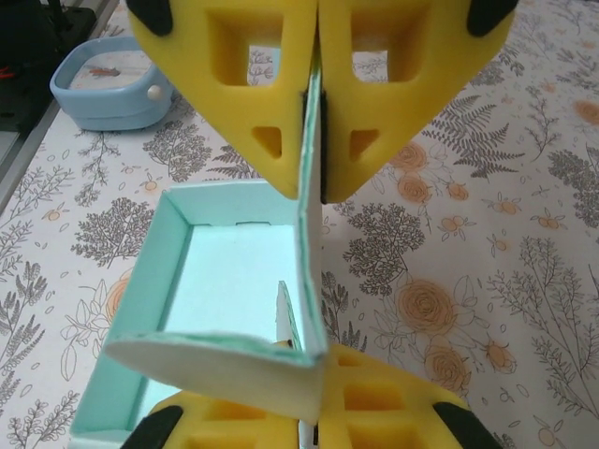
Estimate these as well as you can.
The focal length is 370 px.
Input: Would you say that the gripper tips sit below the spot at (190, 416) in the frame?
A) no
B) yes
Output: A
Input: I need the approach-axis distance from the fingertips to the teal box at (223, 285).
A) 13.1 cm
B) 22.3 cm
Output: A
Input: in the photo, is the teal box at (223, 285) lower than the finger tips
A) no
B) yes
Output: A
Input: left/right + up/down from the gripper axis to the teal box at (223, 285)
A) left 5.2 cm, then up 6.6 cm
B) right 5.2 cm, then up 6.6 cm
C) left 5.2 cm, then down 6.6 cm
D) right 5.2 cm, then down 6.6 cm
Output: C
